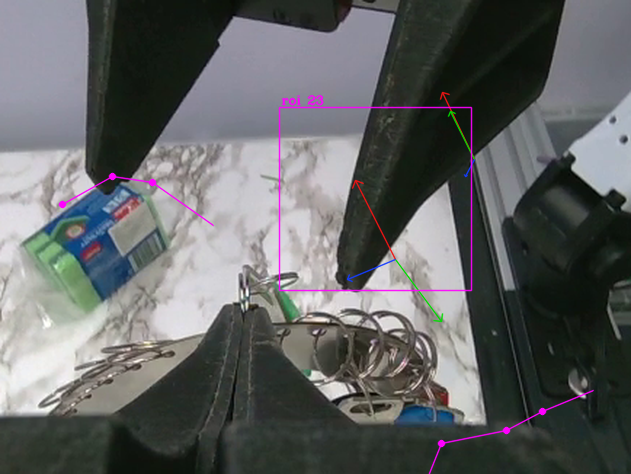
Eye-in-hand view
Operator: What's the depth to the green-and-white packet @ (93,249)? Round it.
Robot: 53 cm.
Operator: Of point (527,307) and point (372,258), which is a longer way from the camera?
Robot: Point (527,307).
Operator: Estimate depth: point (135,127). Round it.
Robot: 16 cm.
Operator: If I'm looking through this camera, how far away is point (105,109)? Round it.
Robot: 15 cm.
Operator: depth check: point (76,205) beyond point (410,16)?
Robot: Yes.
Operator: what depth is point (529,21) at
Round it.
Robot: 13 cm.
